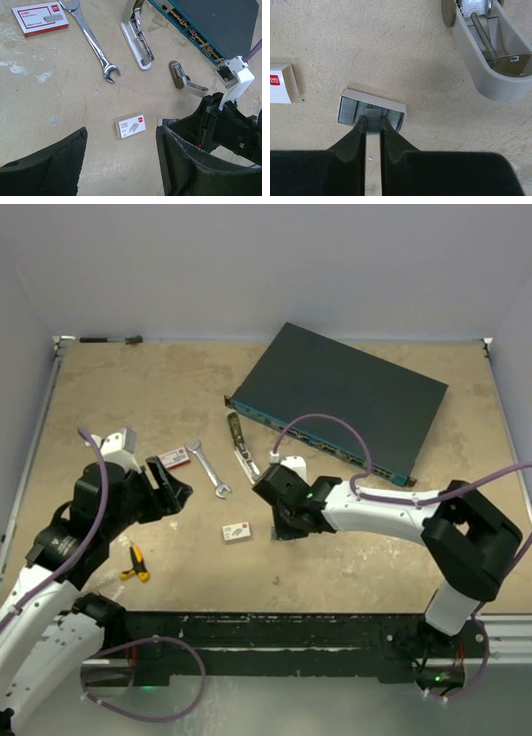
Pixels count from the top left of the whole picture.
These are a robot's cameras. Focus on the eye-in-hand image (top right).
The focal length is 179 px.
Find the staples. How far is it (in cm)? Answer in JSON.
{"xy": [373, 118], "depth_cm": 14.8}
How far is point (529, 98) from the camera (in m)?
0.143
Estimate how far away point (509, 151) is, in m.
0.168
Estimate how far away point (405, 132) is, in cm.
17.0
